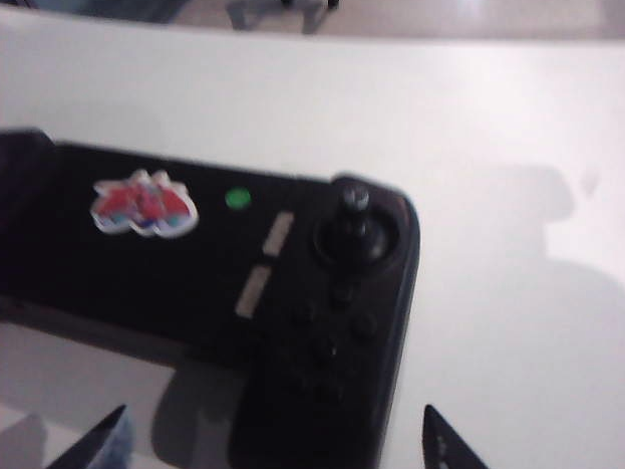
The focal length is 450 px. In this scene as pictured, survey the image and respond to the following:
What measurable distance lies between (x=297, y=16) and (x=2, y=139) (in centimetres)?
172.1

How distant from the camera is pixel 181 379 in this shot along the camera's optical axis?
0.557 ft

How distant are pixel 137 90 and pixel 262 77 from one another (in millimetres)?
79

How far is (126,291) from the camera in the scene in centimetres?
16.3

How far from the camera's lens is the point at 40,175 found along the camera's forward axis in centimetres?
20.2

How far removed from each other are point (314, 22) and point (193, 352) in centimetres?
174.8

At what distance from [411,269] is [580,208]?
0.097m

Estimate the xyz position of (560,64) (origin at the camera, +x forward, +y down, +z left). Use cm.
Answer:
(25.2, -9.4, -13.7)

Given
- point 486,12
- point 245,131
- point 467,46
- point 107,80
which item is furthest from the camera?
point 486,12

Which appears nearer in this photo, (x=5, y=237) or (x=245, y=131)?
(x=5, y=237)

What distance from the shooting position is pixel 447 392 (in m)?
0.155

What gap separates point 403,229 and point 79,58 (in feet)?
0.927

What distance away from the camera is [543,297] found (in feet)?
0.559

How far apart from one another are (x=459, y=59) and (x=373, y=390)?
0.708 ft

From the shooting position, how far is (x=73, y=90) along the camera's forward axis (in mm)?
296

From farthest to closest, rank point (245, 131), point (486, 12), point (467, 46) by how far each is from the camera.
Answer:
point (486, 12)
point (467, 46)
point (245, 131)

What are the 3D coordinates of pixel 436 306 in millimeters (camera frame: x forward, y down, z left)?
(174, 28, -48)

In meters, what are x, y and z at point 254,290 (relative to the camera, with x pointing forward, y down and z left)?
(0.155, 0.019, 0.020)

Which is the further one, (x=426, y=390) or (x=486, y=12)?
(x=486, y=12)

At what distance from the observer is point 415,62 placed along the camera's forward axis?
0.885ft

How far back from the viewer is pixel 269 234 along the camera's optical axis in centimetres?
17.0

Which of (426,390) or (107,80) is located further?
(107,80)

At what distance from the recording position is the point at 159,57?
0.308 metres
